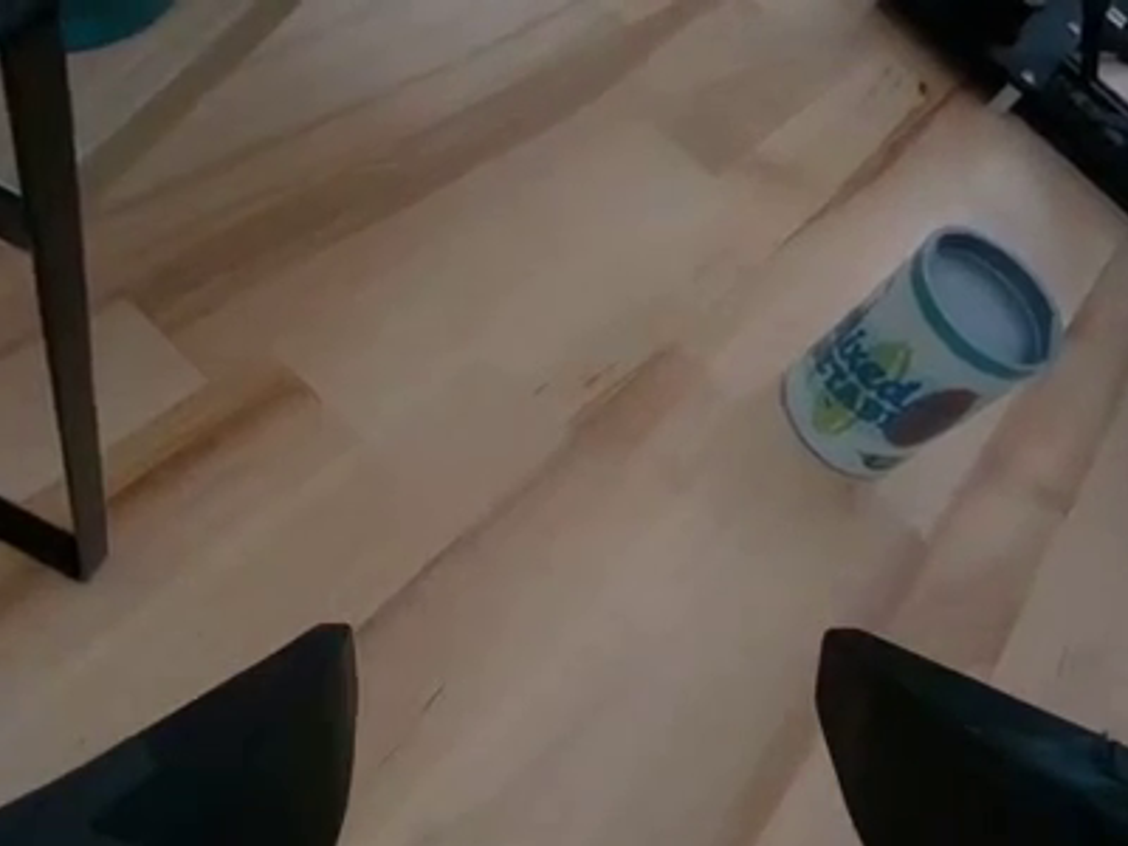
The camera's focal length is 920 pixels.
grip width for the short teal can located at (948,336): 5.6 cm
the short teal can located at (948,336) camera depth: 32.0 cm
